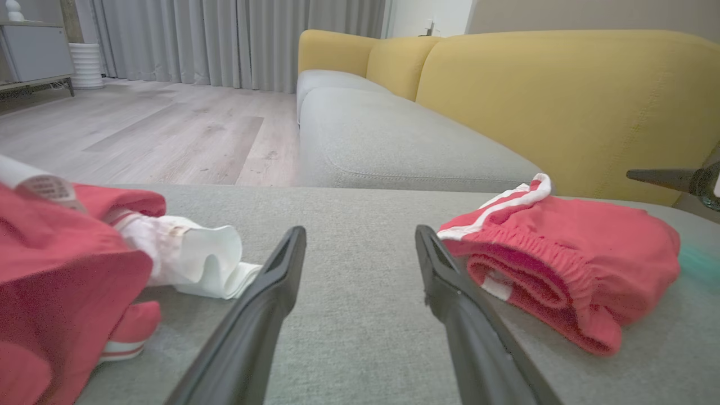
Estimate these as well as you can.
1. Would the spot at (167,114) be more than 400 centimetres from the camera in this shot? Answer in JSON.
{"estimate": false}
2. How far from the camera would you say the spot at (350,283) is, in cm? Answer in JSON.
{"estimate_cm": 18.9}
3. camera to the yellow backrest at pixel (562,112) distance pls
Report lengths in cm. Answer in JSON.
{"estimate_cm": 66.1}
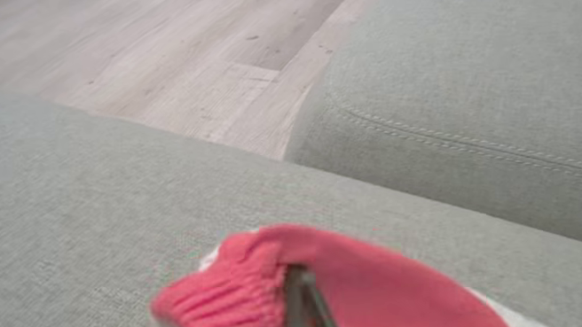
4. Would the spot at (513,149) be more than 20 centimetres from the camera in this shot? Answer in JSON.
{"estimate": true}
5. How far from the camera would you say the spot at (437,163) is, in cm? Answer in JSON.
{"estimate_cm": 35.2}
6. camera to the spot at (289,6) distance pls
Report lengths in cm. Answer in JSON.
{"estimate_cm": 142.1}
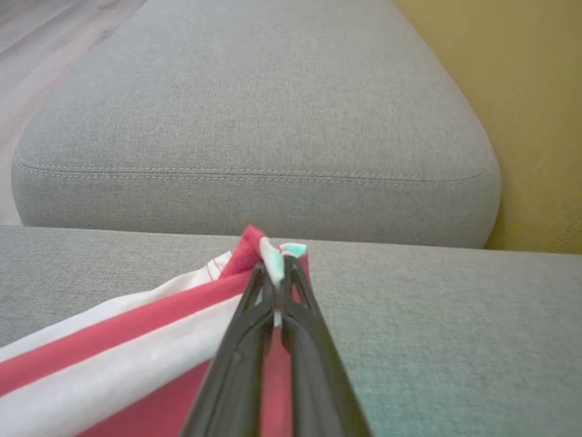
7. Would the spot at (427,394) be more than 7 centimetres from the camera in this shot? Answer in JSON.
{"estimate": true}
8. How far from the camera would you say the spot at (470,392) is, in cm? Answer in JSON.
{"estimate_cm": 13.0}
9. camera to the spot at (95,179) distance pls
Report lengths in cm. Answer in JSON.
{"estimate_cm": 28.5}
